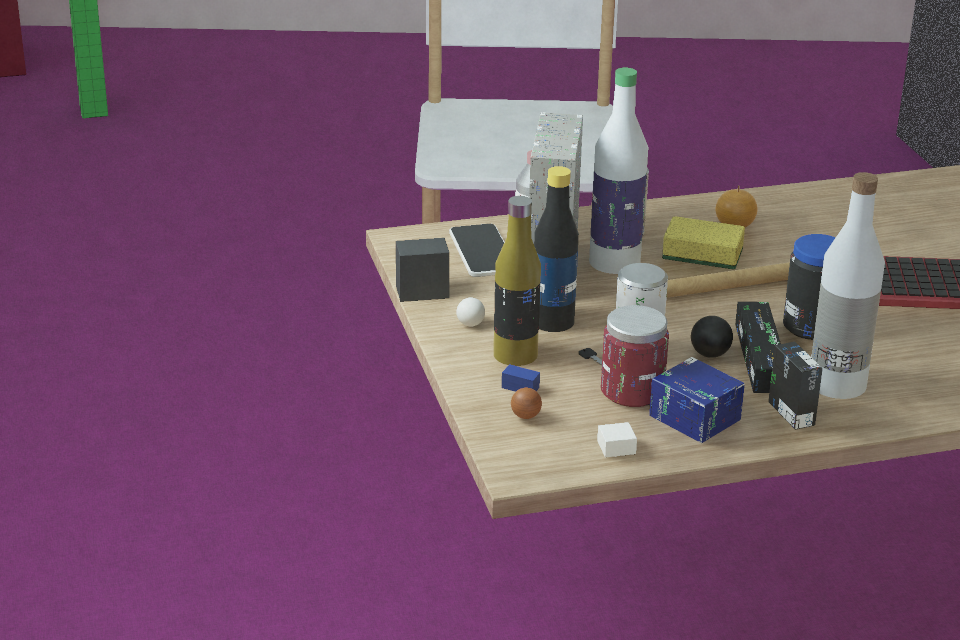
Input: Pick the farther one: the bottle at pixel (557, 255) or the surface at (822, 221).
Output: surface at (822, 221)
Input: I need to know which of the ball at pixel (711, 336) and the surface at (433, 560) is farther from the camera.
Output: surface at (433, 560)
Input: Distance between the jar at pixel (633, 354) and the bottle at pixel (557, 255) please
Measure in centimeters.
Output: 22
